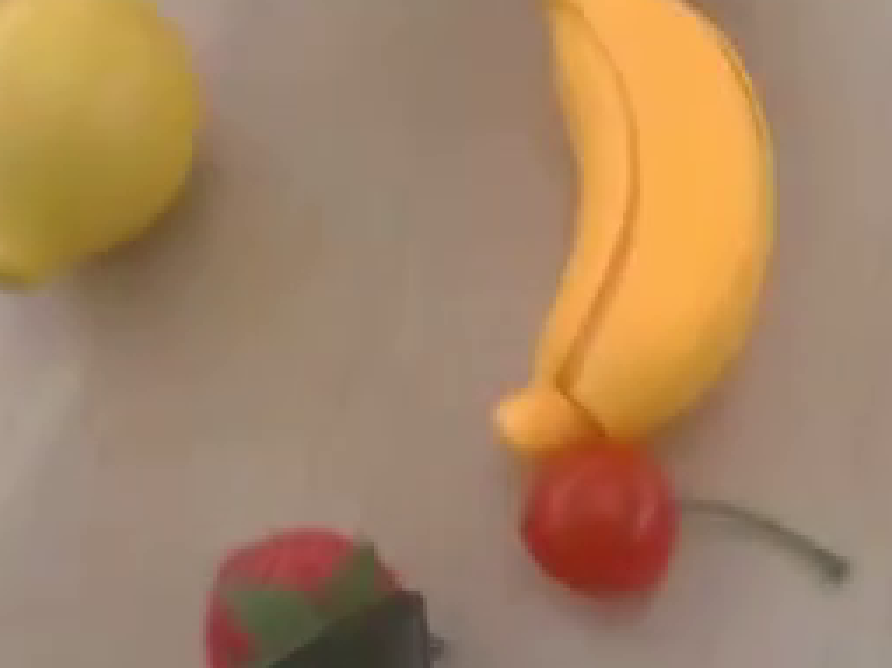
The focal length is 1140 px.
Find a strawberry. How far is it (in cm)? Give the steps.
Position in the image: (295, 599)
Opposite edges: (205, 635), (361, 543)
Apparent span = sqrt((361 - 205)**2 + (635 - 543)**2) = 181 px
Real span ~ 2.7 cm
Distance = focal length * real span / apparent span = 1140 * 2.7 / 181 = 17.0 cm
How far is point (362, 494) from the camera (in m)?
0.202
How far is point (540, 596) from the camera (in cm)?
19.6
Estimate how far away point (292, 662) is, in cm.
8.5
